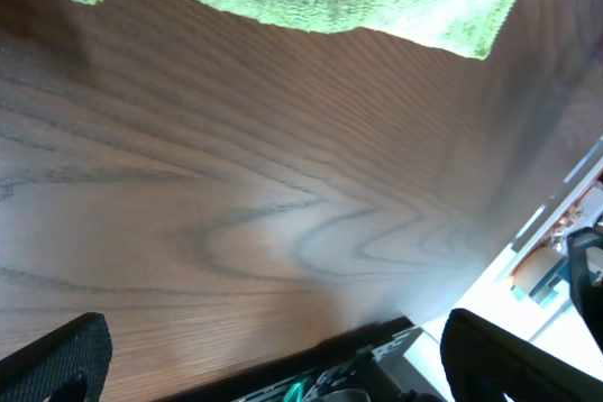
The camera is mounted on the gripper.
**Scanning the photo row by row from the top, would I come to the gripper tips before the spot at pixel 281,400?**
yes

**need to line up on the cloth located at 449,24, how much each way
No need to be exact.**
11 cm to the right, 7 cm up

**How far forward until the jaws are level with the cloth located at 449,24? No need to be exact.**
roughly 18 cm

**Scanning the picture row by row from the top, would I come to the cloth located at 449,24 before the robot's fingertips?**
yes

